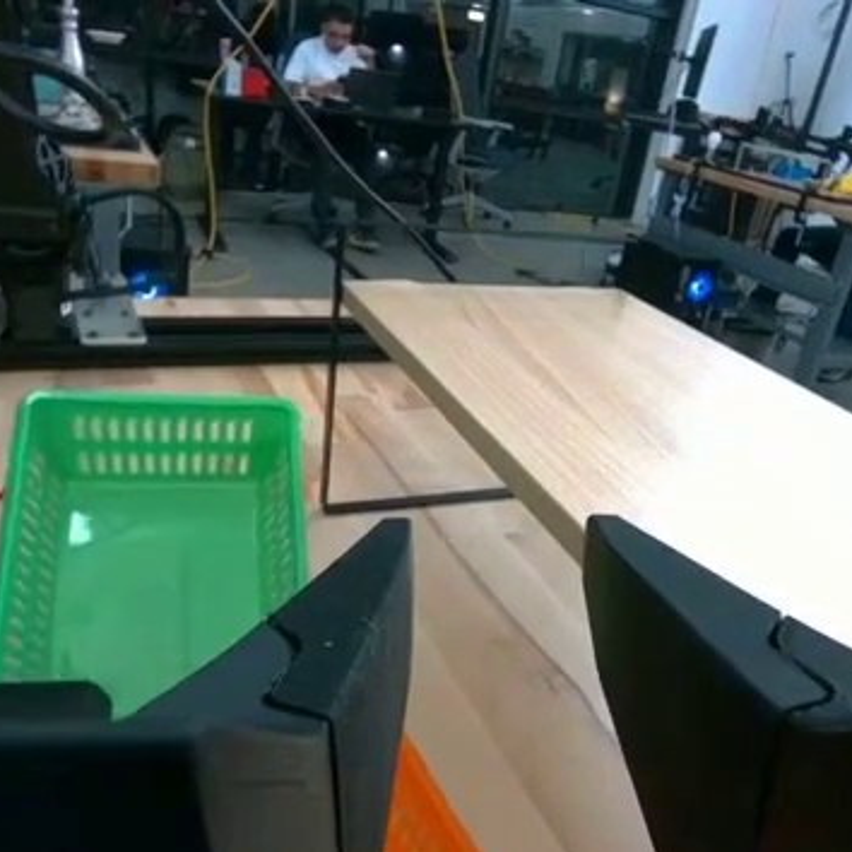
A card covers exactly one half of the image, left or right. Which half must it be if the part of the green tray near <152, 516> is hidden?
left
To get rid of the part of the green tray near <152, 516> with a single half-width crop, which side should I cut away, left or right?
left
